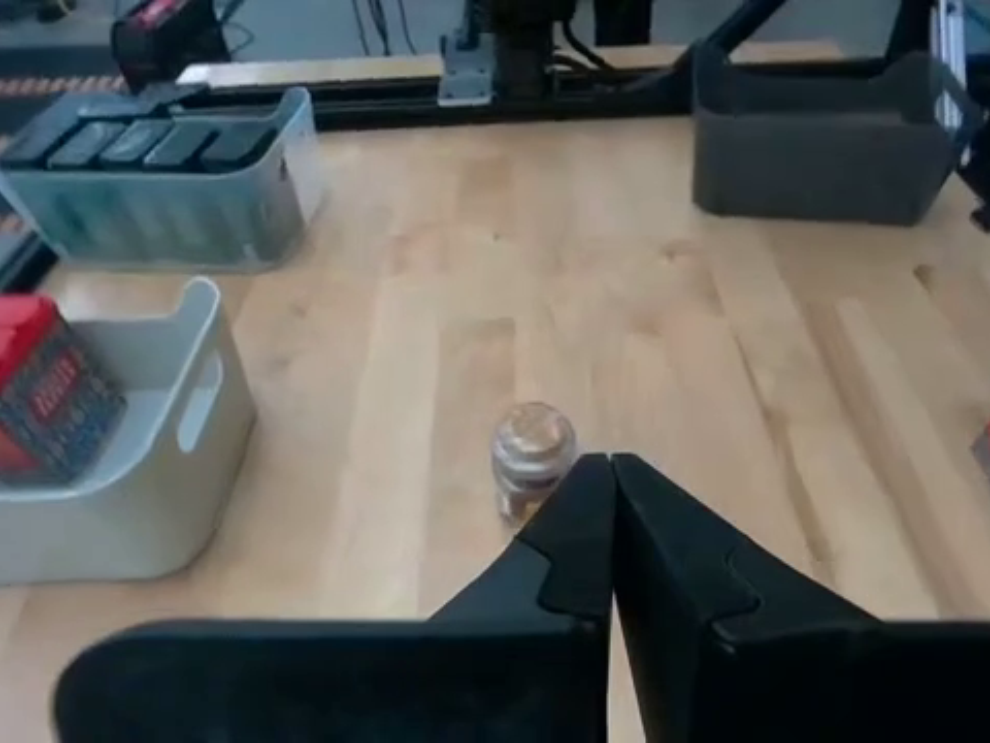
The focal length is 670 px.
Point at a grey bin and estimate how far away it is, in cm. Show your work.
Position in the image: (819, 147)
Endpoints: (695, 129), (967, 142)
Span in pixels = √((967 - 695)² + (142 - 129)²) = 272 px
Real span ≈ 18.6 cm
Depth = focal length × real span / span in pixels = 670 × 18.6 / 272 = 45.8 cm
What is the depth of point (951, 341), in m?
0.417
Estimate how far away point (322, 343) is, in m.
0.432
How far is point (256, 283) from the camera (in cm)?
47.7
